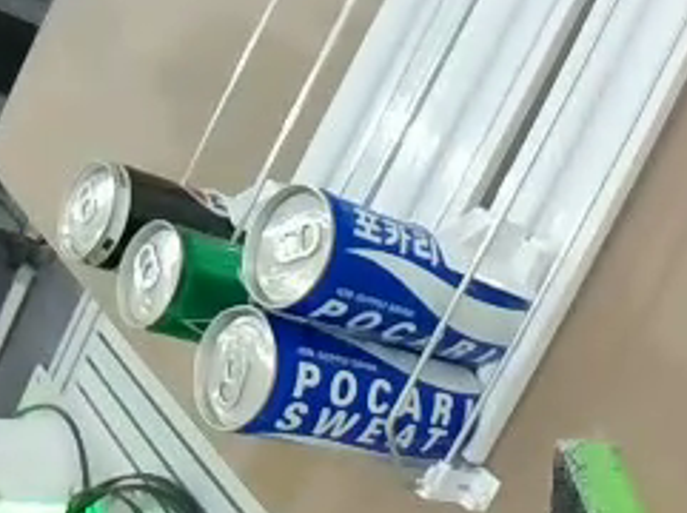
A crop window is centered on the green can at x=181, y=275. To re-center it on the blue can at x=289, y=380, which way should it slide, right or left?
right

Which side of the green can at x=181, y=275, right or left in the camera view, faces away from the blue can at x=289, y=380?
left

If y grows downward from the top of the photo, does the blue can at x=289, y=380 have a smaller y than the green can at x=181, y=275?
no

